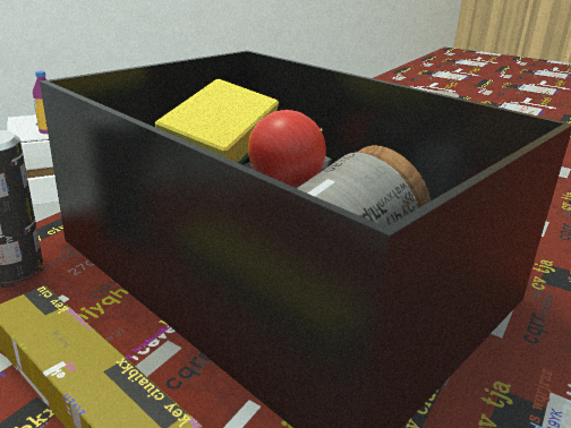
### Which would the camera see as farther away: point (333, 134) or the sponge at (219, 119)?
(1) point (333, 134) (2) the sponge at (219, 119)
(1) point (333, 134)

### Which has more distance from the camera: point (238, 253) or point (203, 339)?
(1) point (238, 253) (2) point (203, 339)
(2) point (203, 339)

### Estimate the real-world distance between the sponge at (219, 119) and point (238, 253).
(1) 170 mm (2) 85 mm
(1) 170 mm

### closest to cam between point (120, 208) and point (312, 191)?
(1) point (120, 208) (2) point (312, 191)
(2) point (312, 191)

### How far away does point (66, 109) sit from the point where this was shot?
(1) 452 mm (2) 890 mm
(1) 452 mm

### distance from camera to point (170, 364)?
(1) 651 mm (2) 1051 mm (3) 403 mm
(3) 403 mm

